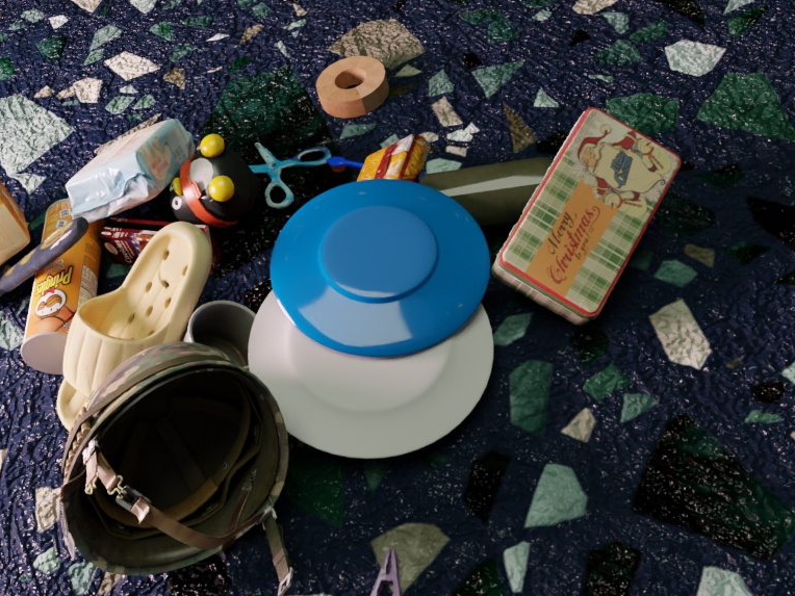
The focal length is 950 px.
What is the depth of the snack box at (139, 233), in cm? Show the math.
Edge pixels: (100, 239), (219, 246)
Actual span across the line of sight ≈ 14.4 cm
Span in pixels = √((219 - 100)² + (246 - 239)²) = 119 px
Depth = focal length · actual span / span in pixels = 950 · 14.4 / 119 = 115.0 cm
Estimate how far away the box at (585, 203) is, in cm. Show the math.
Edge pixels: (638, 131), (539, 303)
Actual span across the line of sight ≈ 20.0 cm
Span in pixels = √((638 - 539)² + (303 - 131)²) = 198 px
Depth = focal length · actual span / span in pixels = 950 · 20.0 / 198 = 96.0 cm
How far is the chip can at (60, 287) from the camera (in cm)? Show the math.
Edge pixels: (69, 204), (36, 370)
Actual span across the line of sight ≈ 20.2 cm
Span in pixels = √((69 - 36)² + (370 - 204)²) = 169 px
Depth = focal length · actual span / span in pixels = 950 · 20.2 / 169 = 113.6 cm
